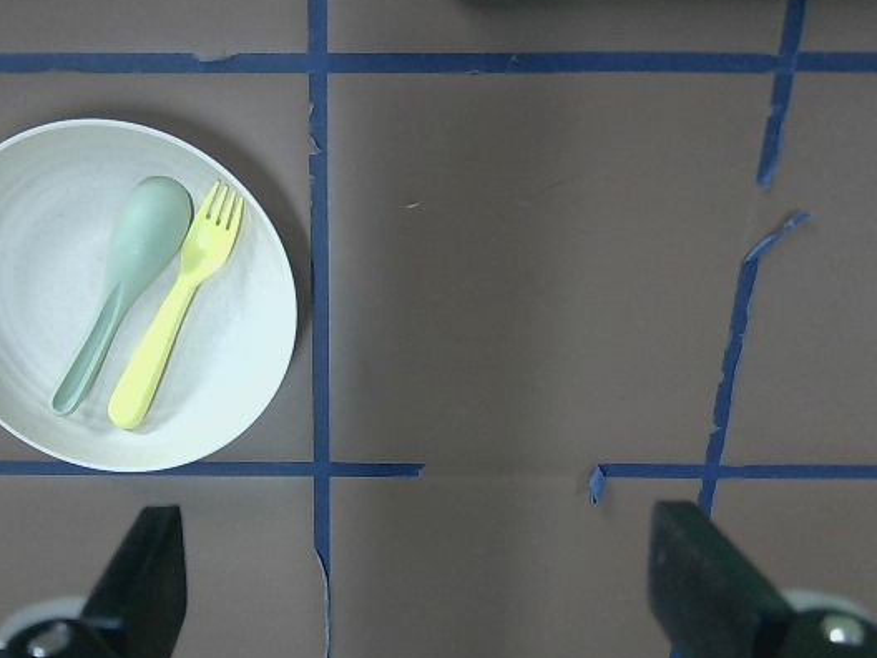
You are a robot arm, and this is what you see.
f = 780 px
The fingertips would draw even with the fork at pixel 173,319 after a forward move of 27.4 centimeters.
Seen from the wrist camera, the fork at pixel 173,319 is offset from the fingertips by 12.1 centimeters left.
